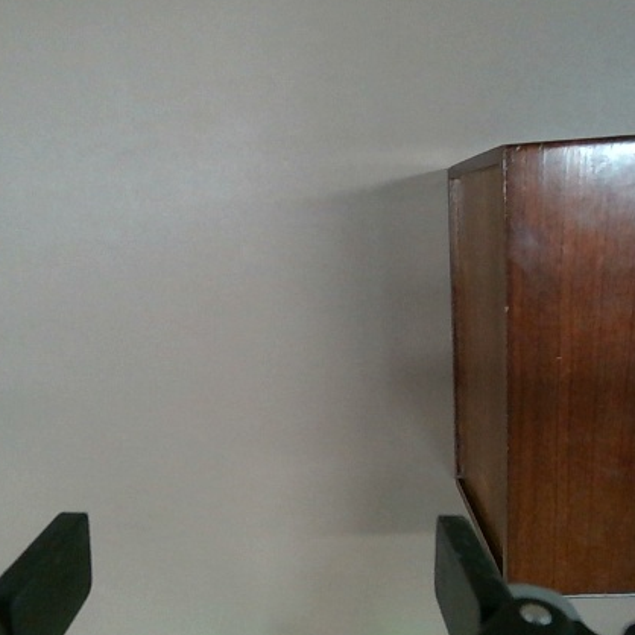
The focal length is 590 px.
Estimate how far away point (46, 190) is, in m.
0.634
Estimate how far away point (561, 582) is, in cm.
45.1
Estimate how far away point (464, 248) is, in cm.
55.1
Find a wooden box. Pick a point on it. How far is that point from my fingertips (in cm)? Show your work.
Where the fingertips would meet: at (262, 546), depth ≈ 16.4 cm
Wooden box: at (629, 365), depth ≈ 41.8 cm
Ahead = object depth - fingertip depth = 41.8 - 16.4 = 25.4 cm
Right of the fingertips ≈ 24.6 cm
Down from the fingertips ≈ -3.3 cm
Total distance = √(ahead² + right² + down²) = √(25.4² + 24.6² + (-3.3)²) = 35.5 cm
